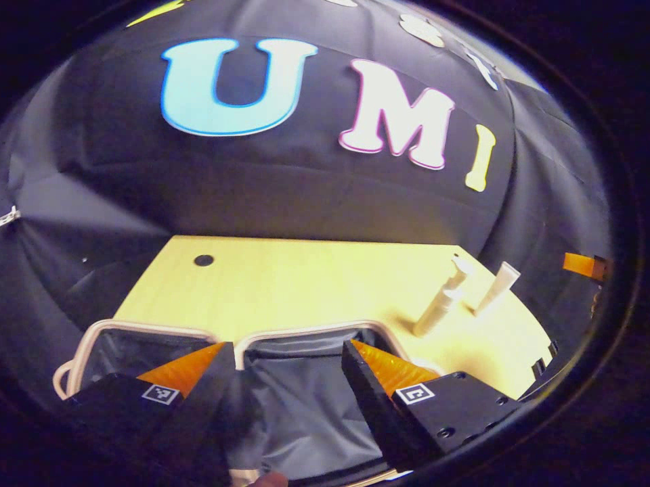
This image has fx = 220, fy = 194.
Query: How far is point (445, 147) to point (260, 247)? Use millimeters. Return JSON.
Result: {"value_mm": 606}
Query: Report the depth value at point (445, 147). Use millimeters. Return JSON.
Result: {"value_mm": 497}
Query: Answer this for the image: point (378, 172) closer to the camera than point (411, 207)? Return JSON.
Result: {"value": true}
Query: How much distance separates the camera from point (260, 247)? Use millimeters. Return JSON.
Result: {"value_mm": 530}
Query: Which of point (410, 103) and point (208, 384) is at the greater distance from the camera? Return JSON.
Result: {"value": "point (410, 103)"}
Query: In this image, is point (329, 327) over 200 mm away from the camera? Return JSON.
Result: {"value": true}
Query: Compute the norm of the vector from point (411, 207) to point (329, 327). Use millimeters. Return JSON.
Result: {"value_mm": 458}
